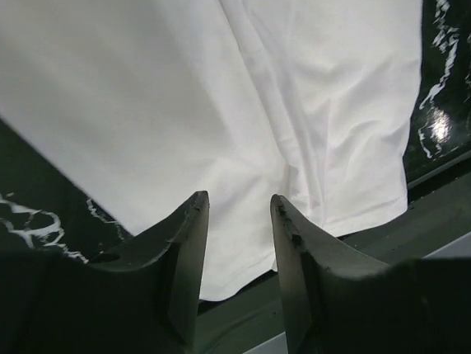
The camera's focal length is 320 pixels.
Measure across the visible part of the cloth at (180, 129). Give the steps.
Physical span ≈ 25.1 cm
Edge pixels: (14, 129), (408, 129)
Span in pixels = 408 − 14 = 394 px
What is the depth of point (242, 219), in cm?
23.4
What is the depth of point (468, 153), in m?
0.298
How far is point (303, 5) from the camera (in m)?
0.164
